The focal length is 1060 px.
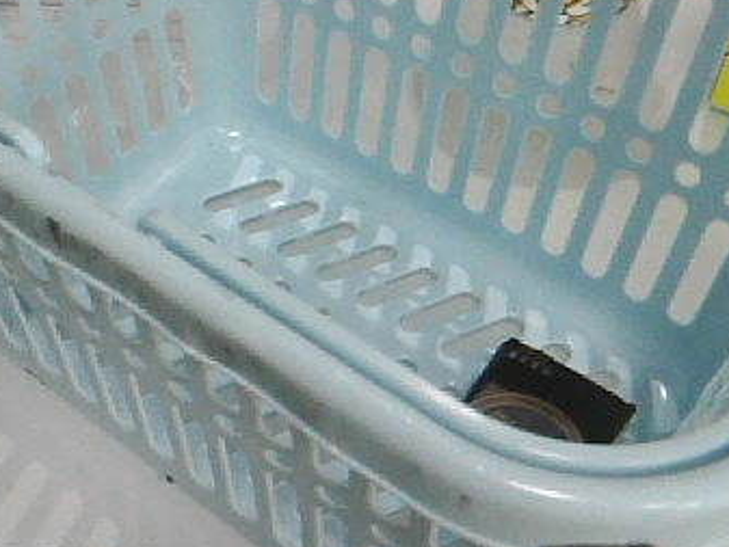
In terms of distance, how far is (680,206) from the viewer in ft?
1.320

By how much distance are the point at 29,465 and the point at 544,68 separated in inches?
9.60

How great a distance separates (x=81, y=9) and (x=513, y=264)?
204mm

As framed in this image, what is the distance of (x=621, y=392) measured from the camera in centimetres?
43.2

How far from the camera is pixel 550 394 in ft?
1.295

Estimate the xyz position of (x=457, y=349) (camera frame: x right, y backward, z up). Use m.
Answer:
(0.038, -0.439, -0.031)

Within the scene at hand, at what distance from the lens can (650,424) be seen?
422 millimetres

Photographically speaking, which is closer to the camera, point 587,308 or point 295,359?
point 295,359

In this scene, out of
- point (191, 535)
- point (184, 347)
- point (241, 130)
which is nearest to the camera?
point (184, 347)

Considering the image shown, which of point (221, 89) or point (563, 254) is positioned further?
point (221, 89)

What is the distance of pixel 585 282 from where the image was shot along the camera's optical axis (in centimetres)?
44.4

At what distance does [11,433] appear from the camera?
16.11 inches

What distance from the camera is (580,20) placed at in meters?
0.380

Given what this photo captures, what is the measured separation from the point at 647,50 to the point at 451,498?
8.49 inches

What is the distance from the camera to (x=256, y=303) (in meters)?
0.219

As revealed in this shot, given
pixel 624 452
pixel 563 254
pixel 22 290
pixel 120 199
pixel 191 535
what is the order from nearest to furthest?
pixel 624 452 → pixel 22 290 → pixel 191 535 → pixel 563 254 → pixel 120 199

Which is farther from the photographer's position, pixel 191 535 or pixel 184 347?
pixel 191 535

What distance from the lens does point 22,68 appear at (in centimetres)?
39.9

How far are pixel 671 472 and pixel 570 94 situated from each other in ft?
0.720

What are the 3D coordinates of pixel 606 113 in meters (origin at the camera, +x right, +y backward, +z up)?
(0.086, -0.392, 0.056)

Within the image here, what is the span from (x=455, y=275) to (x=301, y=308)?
0.253 meters

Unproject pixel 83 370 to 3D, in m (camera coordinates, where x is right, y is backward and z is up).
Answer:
(-0.101, -0.376, -0.035)

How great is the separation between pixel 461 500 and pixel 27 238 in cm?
12.3
